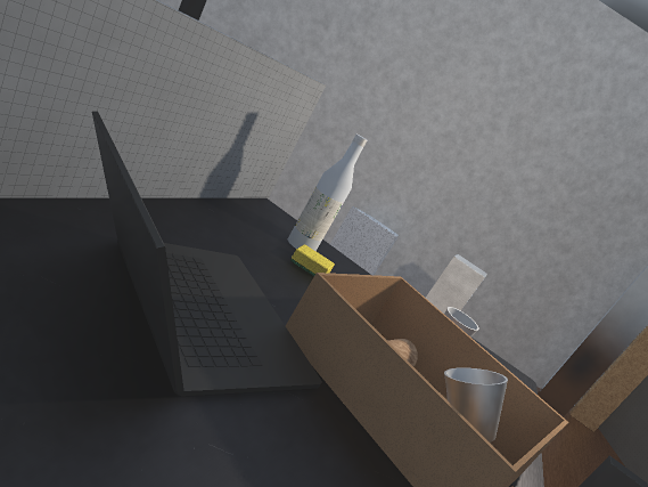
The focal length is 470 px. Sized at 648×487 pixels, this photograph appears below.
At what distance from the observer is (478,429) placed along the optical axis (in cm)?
62.0

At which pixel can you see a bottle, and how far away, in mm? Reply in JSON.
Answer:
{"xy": [327, 199], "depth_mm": 1083}

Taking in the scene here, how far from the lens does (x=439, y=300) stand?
2596mm

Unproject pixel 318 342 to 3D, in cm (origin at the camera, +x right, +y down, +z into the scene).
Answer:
(-0.9, 15.4, 72.5)

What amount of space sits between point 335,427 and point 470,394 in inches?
7.37

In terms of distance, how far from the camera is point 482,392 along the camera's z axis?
0.613m

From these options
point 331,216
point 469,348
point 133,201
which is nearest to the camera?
point 133,201

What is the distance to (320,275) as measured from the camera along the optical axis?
73.6cm

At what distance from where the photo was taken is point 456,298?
255.4 centimetres

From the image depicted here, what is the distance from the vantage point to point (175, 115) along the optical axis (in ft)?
2.926

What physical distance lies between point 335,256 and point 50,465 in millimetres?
877

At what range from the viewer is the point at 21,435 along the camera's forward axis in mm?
413

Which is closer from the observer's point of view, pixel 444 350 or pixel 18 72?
pixel 18 72

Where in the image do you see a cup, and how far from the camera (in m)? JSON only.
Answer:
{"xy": [477, 397], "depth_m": 0.614}

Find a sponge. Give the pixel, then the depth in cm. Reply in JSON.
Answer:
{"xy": [311, 260], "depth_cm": 103.0}

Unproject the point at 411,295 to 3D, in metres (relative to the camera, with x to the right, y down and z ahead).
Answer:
(0.172, 0.103, 0.911)

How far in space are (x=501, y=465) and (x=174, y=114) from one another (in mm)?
781

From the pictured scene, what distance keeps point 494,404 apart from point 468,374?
0.252ft

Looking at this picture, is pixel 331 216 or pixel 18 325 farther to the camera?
pixel 331 216

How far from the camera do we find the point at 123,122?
80.5cm
